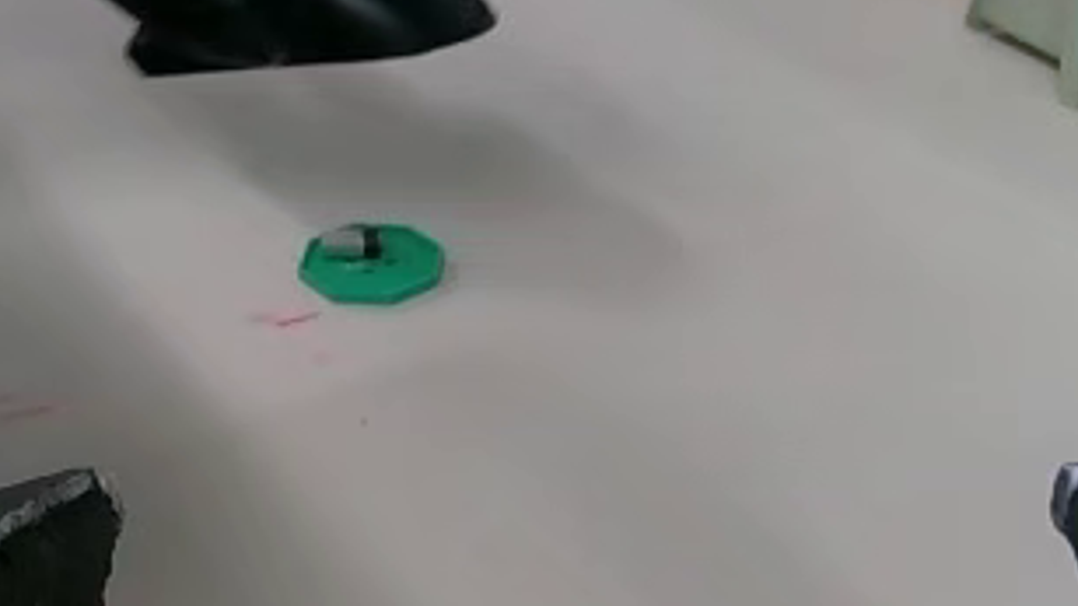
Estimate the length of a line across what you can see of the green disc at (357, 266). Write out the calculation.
Real size ≈ 4.6 cm
Endpoints: (299, 266), (442, 266)
Size in pixels = 442 − 299 = 143 px
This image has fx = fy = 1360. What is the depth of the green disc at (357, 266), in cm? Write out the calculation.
Distance = focal length × real size ÷ size in pixels = 1360 × 4.6 ÷ 143 = 43.7 cm
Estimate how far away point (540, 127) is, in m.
0.53
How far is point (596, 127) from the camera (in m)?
0.53
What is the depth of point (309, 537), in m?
0.34
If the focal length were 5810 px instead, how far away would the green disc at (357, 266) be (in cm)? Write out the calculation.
Distance = focal length × real size ÷ size in pixels = 5810 × 4.6 ÷ 143 = 186.9 cm
